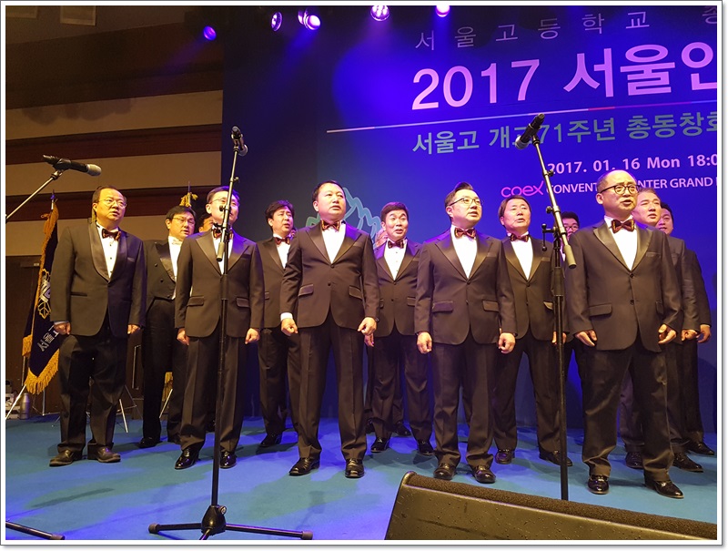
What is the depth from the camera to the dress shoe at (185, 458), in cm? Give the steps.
Edges: (192, 448), (180, 470)
True size across the line of sight ≈ 15.7 cm
Size in the image = √((192 - 180)² + (470 - 448)²) = 25 px
Focal length ≈ 550 px
Distance = focal length · true size / size in the image = 550 · 15.7 / 25 = 345.4 cm
